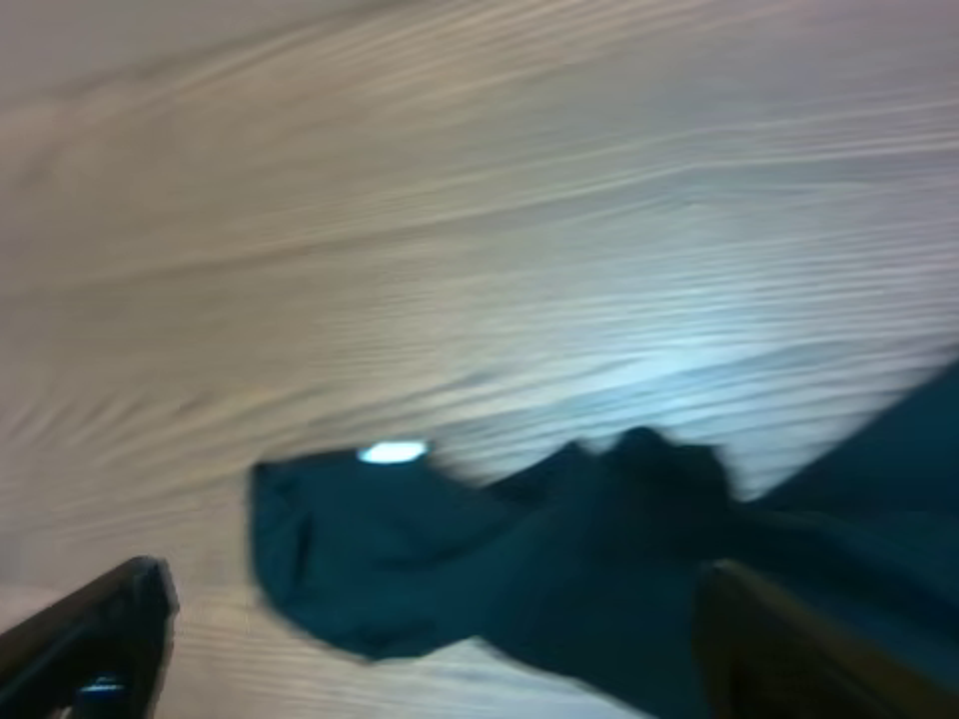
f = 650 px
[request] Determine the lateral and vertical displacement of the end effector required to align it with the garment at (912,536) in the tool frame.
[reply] Shift 195 mm right and 104 mm down.
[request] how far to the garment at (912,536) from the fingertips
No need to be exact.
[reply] Close to 260 mm.
